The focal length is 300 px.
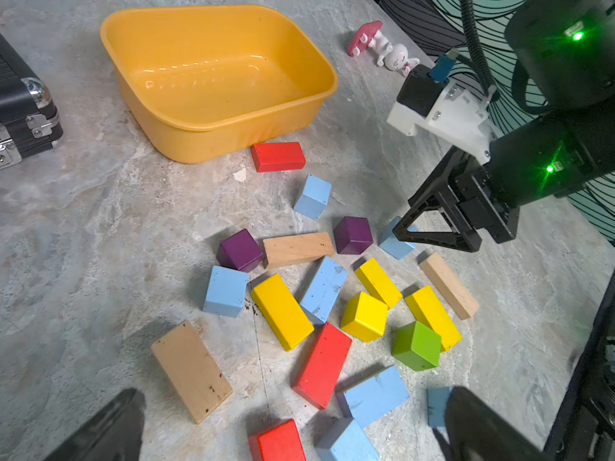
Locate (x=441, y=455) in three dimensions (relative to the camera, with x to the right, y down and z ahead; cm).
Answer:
(11.9, 18.7, 27.9)

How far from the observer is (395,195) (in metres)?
0.42

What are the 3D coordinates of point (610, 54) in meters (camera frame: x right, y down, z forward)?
(0.160, -0.088, 0.167)

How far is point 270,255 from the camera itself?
290 millimetres

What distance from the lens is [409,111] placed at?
26.6 cm

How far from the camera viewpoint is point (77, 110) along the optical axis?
0.30 meters

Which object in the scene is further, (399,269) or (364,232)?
(399,269)

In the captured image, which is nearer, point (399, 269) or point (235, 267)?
point (235, 267)

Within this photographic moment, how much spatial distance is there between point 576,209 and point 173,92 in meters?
0.78

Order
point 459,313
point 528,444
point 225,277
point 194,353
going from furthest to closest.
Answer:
point 459,313, point 225,277, point 194,353, point 528,444

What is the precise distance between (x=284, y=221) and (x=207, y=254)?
90mm

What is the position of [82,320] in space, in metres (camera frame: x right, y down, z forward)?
(-0.170, 0.064, 0.222)

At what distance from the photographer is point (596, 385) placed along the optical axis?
1.222 feet

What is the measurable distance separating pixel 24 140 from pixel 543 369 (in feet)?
1.87

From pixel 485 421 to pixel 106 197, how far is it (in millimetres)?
307

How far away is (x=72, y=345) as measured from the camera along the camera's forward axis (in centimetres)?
21.3

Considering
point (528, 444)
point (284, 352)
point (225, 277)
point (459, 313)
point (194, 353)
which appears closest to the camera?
point (528, 444)

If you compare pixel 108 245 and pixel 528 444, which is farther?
pixel 108 245

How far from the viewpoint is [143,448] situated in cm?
20.3

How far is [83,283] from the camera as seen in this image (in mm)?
233

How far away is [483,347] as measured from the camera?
354mm

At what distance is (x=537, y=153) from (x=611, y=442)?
336mm

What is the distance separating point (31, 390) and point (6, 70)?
22.2 cm
